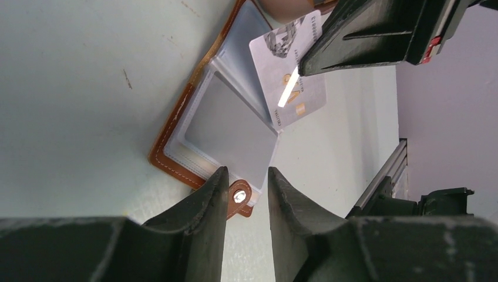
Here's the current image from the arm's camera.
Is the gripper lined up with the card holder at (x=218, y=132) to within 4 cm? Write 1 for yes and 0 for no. 1
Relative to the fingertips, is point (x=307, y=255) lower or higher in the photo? In the photo, point (x=307, y=255) appears lower than the fingertips.
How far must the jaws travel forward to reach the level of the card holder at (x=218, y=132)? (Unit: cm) 3.6 cm more.
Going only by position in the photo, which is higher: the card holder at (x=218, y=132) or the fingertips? In the photo, the card holder at (x=218, y=132) appears higher than the fingertips.
